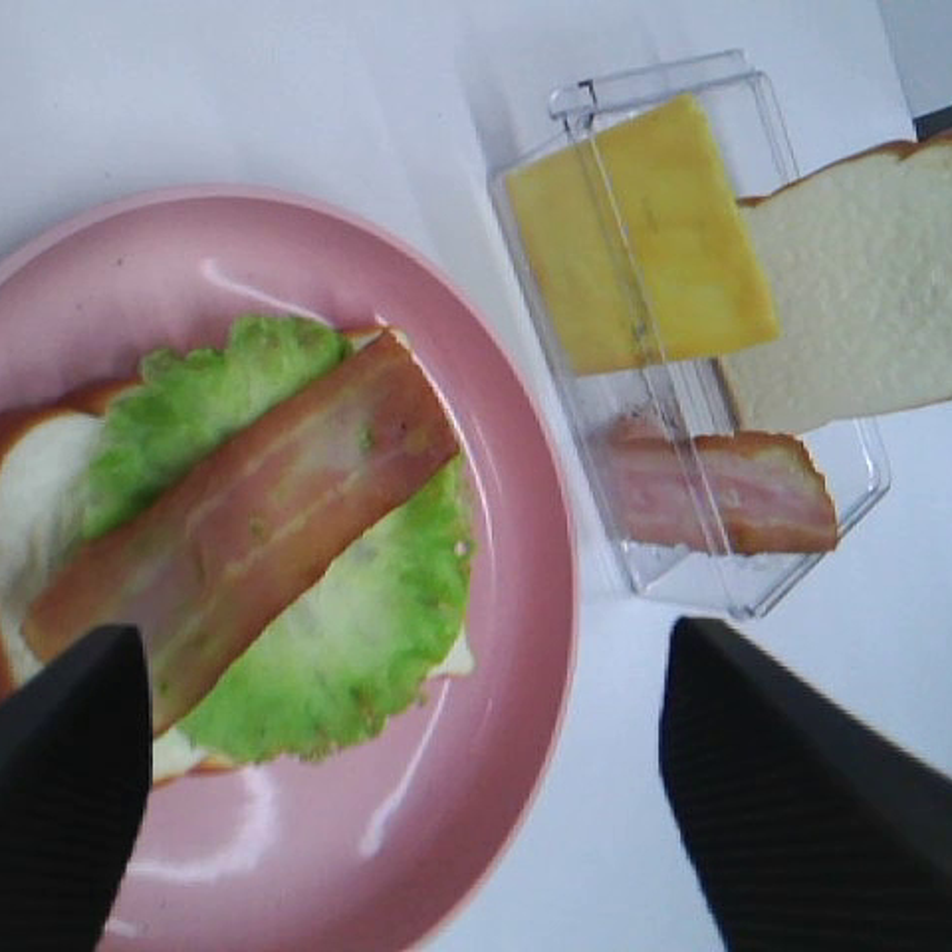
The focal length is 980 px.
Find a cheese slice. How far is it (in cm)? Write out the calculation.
Position in the image: (709, 292)
Endpoints: (598, 135), (678, 357)
Apparent size = √((678 - 598)² + (357 - 135)²) = 236 px
Physical size ≈ 7.6 cm
Depth = focal length · physical size / apparent size = 980 · 7.6 / 236 = 31.6 cm
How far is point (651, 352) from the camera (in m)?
0.328
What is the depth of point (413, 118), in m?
0.336
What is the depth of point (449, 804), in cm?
29.4
